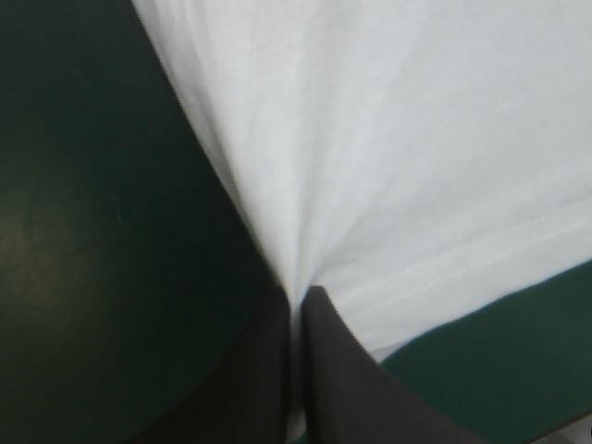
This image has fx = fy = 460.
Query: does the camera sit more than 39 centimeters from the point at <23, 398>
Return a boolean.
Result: False
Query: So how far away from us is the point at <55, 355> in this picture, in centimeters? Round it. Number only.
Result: 17
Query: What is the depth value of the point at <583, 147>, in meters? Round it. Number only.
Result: 0.19
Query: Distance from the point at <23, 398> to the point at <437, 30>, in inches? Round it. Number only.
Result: 8
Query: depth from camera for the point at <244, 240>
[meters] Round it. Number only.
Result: 0.17
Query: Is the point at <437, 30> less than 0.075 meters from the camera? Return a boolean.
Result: False
